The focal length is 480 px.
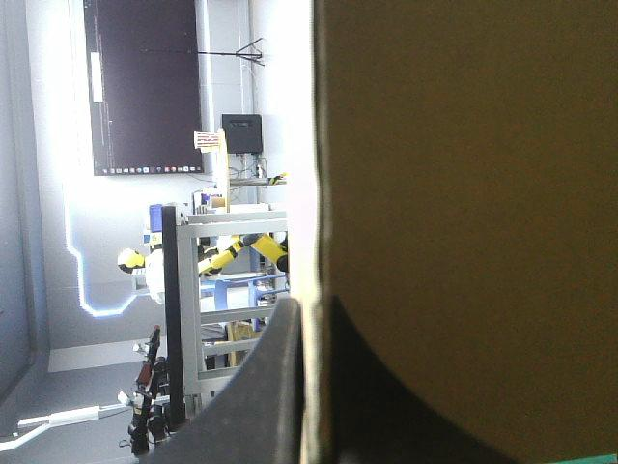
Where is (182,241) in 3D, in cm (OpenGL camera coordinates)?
(-52.9, -14.1, -205.2)

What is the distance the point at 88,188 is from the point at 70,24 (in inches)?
88.82

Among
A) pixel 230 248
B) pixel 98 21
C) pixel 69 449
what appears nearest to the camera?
pixel 69 449

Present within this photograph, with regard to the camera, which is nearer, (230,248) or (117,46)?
(230,248)

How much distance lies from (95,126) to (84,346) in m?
3.173

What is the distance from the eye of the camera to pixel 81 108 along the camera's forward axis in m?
6.725

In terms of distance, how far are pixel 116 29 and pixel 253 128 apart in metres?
2.318

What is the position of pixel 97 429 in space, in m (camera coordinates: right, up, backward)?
(-1.936, -2.059, -4.487)

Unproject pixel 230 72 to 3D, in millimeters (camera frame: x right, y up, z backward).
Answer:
(-1149, 2087, -7325)

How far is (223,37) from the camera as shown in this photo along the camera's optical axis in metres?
7.223

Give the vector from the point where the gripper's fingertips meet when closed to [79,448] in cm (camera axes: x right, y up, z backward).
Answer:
(-198.9, -208.1, -413.0)

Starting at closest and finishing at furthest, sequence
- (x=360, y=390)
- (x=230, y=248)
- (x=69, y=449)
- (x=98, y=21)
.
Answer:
(x=360, y=390), (x=69, y=449), (x=230, y=248), (x=98, y=21)

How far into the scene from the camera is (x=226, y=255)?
5130mm

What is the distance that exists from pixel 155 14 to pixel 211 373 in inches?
243.44

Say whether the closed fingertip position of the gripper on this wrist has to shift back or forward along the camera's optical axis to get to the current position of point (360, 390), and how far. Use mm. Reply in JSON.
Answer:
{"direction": "back", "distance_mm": 43}

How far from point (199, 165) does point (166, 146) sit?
0.542 meters

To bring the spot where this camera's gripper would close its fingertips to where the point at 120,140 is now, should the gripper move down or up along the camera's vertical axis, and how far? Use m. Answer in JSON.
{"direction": "up", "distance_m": 1.002}

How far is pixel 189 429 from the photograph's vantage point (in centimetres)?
6.7

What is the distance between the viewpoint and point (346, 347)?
0.297 feet

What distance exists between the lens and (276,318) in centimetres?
10.4

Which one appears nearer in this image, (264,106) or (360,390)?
(360,390)

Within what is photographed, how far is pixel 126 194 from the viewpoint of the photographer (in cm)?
700.1

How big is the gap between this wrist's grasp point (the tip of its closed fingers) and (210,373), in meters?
2.139

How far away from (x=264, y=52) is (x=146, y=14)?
173.1 cm

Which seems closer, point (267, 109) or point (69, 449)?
point (69, 449)

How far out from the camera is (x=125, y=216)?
701.7 cm

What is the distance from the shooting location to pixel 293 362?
8.7 centimetres
